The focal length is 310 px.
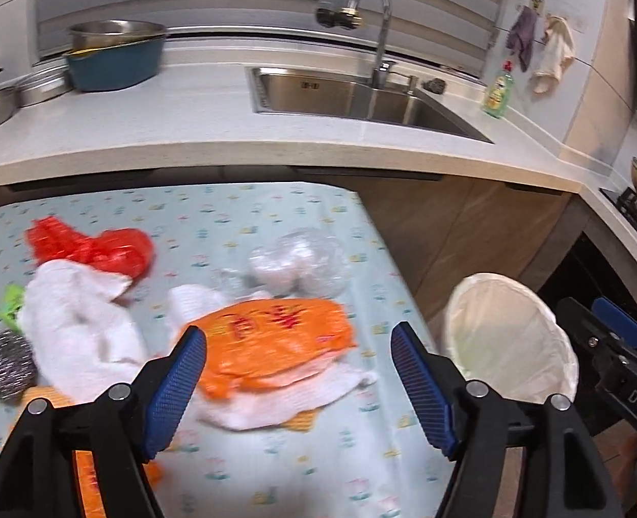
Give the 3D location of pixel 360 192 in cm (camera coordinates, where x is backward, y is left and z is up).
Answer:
(-54.9, -7.5, 11.8)

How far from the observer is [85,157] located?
34.9 cm

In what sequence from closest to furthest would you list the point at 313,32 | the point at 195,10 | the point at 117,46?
the point at 117,46
the point at 195,10
the point at 313,32

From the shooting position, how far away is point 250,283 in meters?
0.321

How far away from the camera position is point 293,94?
0.826 m

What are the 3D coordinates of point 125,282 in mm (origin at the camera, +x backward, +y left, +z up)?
(-248, 176, -23)

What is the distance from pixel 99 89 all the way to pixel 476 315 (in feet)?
3.011

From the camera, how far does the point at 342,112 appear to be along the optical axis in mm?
897

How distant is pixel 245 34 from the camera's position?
768 mm

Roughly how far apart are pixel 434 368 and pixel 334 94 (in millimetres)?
932

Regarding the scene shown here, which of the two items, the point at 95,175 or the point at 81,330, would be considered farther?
the point at 95,175

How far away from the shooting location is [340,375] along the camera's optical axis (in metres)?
0.237

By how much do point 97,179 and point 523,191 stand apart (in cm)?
90.9

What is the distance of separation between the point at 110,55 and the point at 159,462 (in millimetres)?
737

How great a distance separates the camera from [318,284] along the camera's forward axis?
1.002 feet

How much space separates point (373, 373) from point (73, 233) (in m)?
0.334

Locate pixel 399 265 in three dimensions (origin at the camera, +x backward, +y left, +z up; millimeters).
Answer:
(-743, -196, -18)

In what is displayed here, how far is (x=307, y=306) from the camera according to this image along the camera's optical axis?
0.860ft

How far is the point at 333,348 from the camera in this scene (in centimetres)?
24.1

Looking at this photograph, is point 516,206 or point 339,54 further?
point 339,54

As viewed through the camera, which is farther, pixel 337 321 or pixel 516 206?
pixel 516 206

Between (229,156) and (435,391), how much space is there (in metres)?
0.422

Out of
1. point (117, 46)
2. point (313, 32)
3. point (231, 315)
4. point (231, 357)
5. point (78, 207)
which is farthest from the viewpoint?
point (313, 32)
